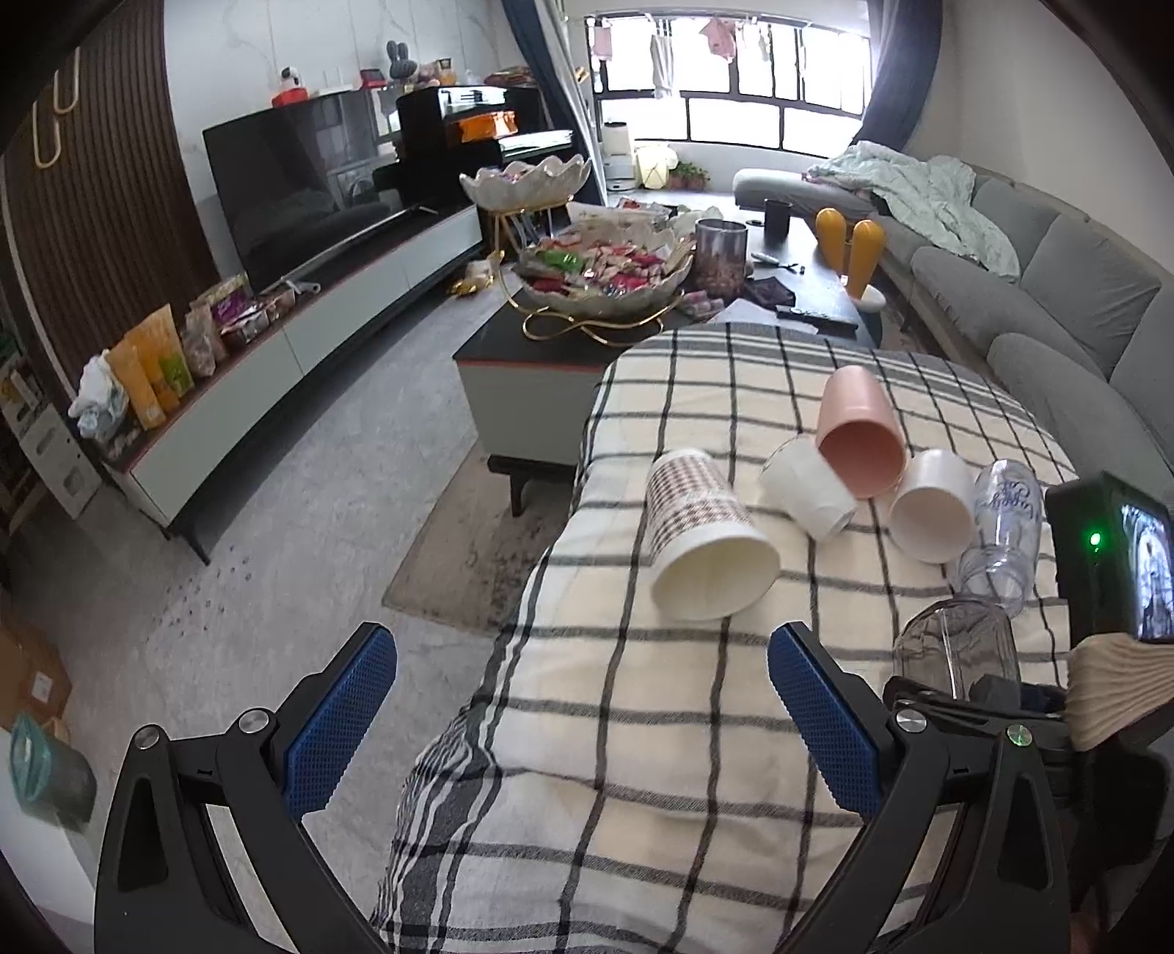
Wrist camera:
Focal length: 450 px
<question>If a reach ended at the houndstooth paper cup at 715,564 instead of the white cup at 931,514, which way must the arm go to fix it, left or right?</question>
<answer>right</answer>
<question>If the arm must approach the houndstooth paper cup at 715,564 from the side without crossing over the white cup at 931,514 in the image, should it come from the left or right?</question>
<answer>left</answer>
